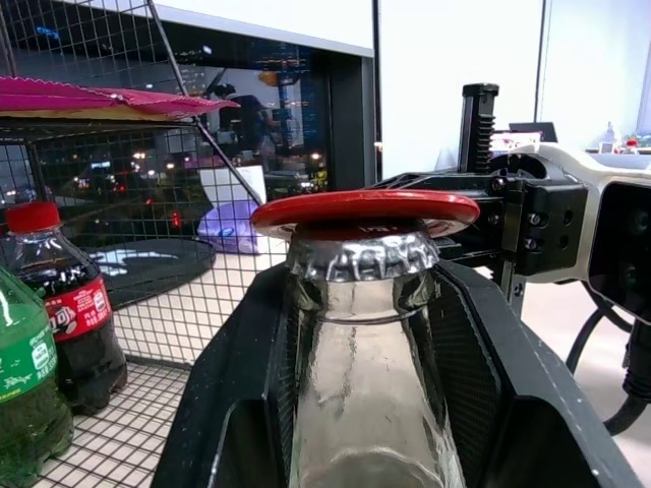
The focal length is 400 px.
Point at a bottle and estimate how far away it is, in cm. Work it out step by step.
Pixel: (48, 263)
Edges: (29, 203), (108, 401)
Apparent size = √((108 - 29)² + (401 - 203)²) = 213 px
Actual size ≈ 15.8 cm
Depth = focal length × actual size / apparent size = 400 × 15.8 / 213 = 29.7 cm
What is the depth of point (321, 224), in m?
0.072
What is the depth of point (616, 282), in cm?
13.9
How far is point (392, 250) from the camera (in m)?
0.065
